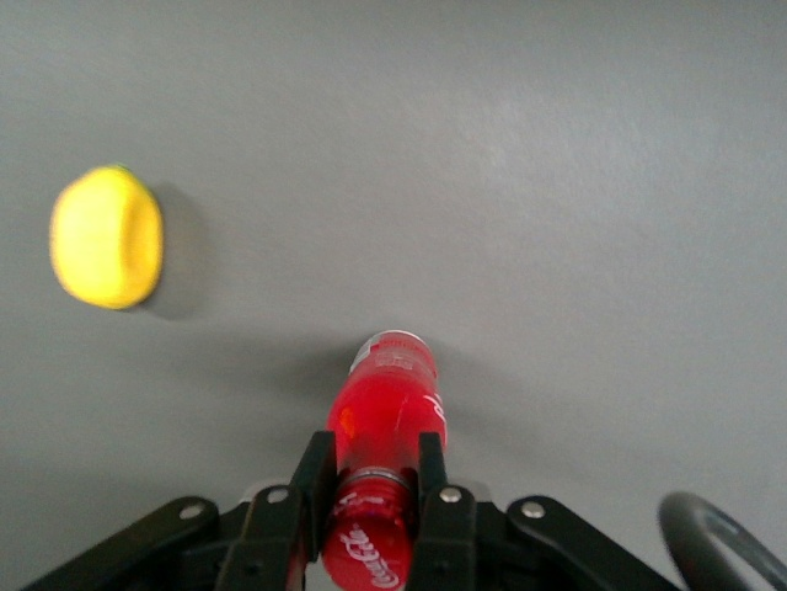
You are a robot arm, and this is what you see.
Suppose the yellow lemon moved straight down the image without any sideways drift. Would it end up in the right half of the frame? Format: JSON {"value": "no"}
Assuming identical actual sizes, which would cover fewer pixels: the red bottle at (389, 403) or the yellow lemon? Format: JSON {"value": "the yellow lemon"}
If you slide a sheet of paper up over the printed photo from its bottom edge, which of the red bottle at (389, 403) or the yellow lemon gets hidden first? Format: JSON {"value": "the red bottle"}
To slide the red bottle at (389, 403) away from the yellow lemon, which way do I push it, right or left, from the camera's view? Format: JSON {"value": "right"}
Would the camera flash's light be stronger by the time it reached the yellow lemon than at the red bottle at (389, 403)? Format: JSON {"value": "no"}
